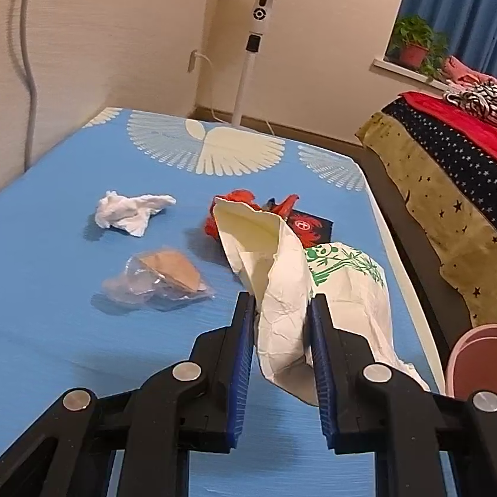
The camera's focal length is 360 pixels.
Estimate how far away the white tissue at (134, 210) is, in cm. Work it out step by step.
Real size ≈ 3.9 cm
Opposite edges: (133, 235), (136, 196)
Size in the image = √((136 - 133)² + (235 - 196)²) = 39 px
Depth = focal length · real size / size in the image = 360 · 3.9 / 39 = 36.0 cm
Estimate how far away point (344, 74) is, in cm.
157.3
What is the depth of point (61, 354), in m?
0.205
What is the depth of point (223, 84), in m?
1.567
